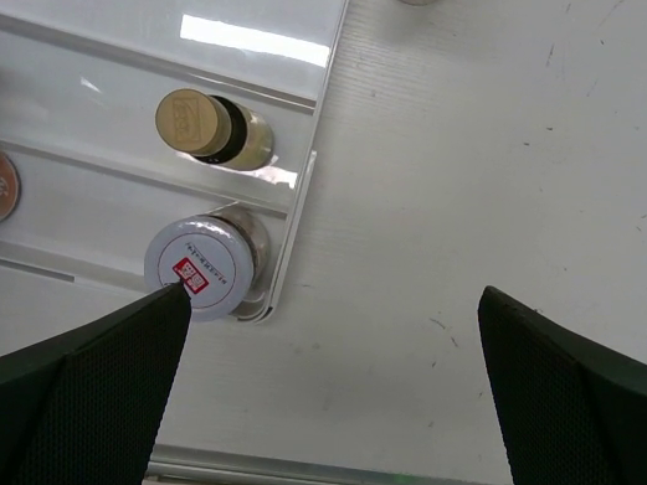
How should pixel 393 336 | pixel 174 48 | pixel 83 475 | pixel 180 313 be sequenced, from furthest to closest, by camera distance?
pixel 393 336, pixel 174 48, pixel 180 313, pixel 83 475

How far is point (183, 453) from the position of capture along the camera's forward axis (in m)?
0.419

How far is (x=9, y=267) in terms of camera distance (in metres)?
0.385

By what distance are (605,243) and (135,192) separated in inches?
14.88

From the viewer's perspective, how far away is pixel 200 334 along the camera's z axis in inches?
15.75

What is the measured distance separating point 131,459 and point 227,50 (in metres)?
0.312

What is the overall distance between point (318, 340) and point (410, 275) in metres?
0.092

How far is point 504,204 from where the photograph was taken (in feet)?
1.257

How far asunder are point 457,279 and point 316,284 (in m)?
0.116

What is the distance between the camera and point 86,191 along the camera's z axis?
0.375 metres

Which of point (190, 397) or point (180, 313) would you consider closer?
point (180, 313)

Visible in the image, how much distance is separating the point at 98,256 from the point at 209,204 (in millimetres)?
95

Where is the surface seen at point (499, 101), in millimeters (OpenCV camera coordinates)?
(137, -110, 370)

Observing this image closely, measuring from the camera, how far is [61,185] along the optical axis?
375mm

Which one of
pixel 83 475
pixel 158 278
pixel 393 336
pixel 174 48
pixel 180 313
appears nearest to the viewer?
pixel 83 475

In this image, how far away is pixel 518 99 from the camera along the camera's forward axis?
0.370 metres

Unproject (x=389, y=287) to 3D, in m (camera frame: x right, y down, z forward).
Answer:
(0.054, 0.036, 0.394)

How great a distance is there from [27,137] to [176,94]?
21.7 cm

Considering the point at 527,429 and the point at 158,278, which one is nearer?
the point at 527,429

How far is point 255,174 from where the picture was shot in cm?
37.4

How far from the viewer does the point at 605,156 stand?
377 mm

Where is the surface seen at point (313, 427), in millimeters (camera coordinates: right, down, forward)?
(-8, 158, 415)

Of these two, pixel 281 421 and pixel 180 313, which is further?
pixel 281 421
